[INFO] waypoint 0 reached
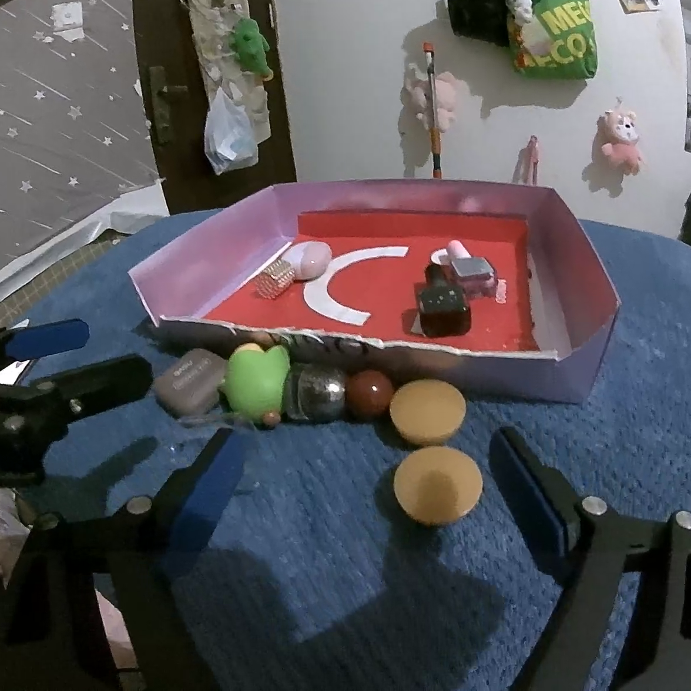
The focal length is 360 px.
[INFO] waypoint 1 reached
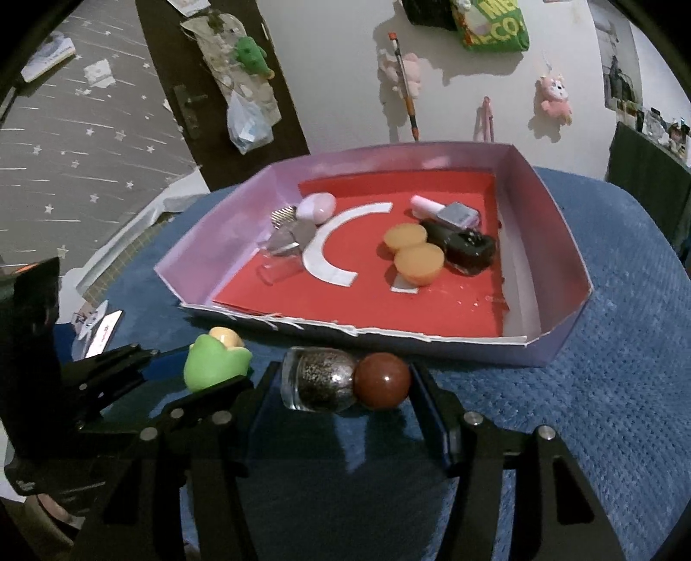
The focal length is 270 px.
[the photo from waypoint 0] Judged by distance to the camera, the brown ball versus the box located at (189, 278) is closer.
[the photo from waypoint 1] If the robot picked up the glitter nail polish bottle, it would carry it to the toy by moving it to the left in the frame.
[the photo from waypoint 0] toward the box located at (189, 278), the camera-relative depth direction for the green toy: farther
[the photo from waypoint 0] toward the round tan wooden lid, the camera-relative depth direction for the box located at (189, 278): closer
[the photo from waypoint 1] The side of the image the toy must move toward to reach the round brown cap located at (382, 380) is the right.
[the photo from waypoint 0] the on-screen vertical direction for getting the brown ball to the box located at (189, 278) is up
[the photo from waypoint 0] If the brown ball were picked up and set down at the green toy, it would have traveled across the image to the left.
